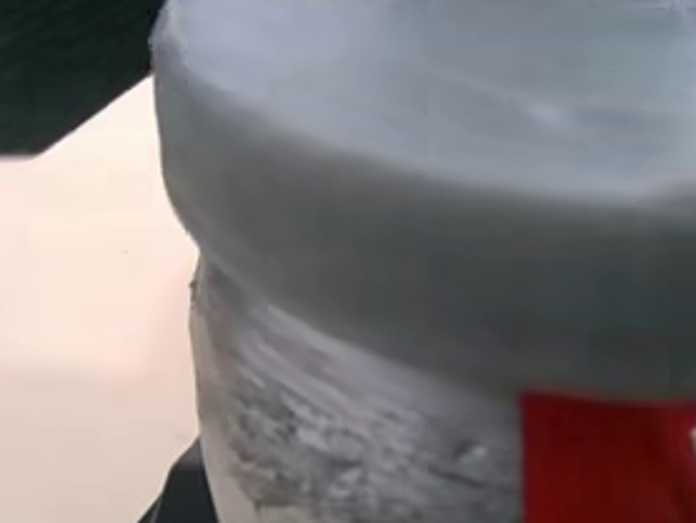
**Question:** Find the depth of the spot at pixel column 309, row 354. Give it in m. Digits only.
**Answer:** 0.053

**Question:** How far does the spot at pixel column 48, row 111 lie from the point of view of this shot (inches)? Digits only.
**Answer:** 2.9

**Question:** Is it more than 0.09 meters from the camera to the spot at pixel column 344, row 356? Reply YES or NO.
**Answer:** NO

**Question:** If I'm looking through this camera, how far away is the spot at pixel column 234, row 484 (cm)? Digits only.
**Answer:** 5.8

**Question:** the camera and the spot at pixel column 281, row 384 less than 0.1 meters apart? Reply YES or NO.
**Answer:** YES

